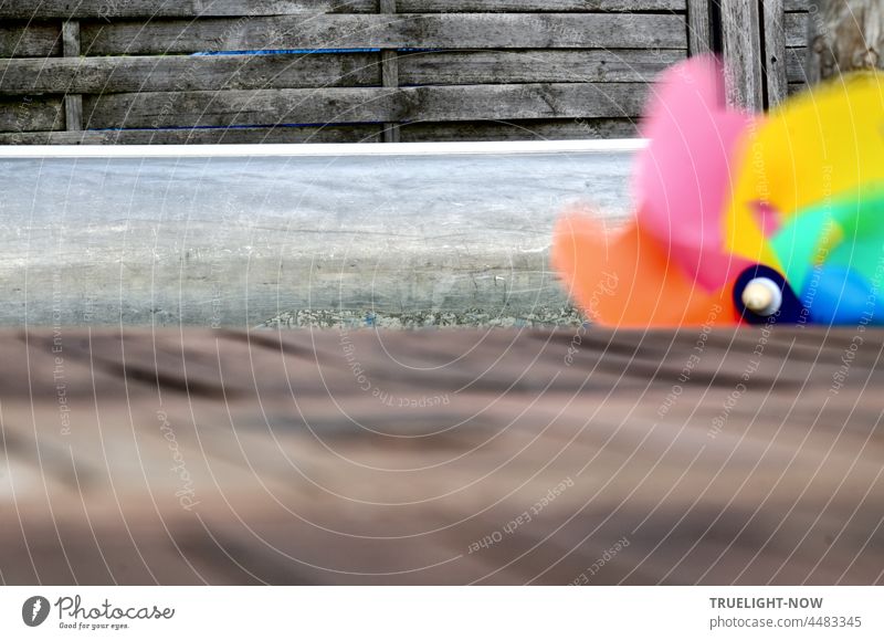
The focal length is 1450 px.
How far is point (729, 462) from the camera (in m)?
1.760
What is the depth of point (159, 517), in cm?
172.6
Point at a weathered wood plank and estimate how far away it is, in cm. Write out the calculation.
Location: (387, 31)
Edge pixels: (82, 35), (683, 27)
Size in pixels = sqrt((683 - 82)**2 + (35 - 27)**2) = 601 px
Real size ~ 145.0 cm
Depth = focal length * real size / size in pixels = 1450 * 145.0 / 601 = 349.8 cm
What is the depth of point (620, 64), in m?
3.607
